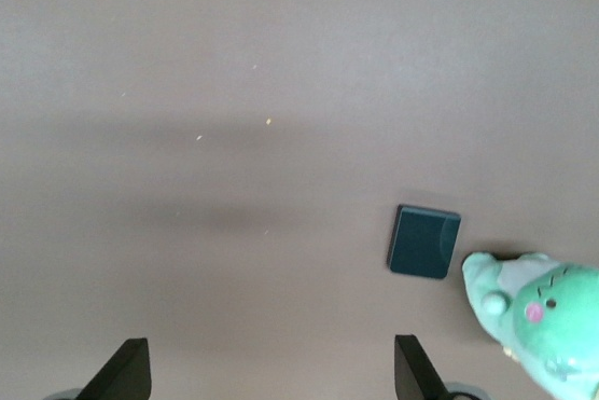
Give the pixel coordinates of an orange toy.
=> Not visible.
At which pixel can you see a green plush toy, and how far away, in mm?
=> x=560, y=326, 347 millimeters
